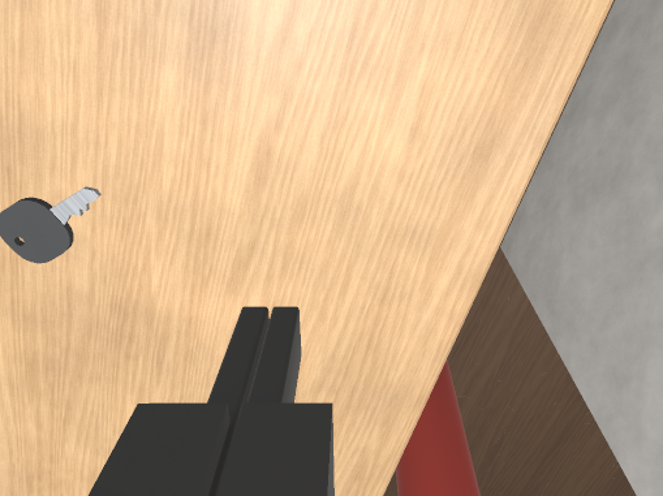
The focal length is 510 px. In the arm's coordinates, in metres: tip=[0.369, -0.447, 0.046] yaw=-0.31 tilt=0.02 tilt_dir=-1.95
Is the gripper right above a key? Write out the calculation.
Key: at (43, 225)
Spot straight below the gripper: (299, 220)
Error right in the picture ≈ -0.103 m
Error up in the picture ≈ -0.002 m
Picture right, in the arm's axes = (cos(yaw), sin(yaw)) = (cos(-0.31), sin(-0.31)) = (0.952, -0.305)
Picture up, in the arm's axes = (-sin(yaw), cos(yaw)) = (0.305, 0.952)
Move = error right · picture right + error up · picture up = -0.103 · (0.952, -0.305) + (-0.002) · (0.305, 0.952) = (-0.099, 0.030) m
Goal = tip + move = (0.369, -0.447) + (-0.099, 0.030) = (0.270, -0.417) m
Length of the move = √((-0.099)² + 0.030²) = 0.103 m
Lined up (within 0.02 m)? 0.103 ≥ 0.02, so no
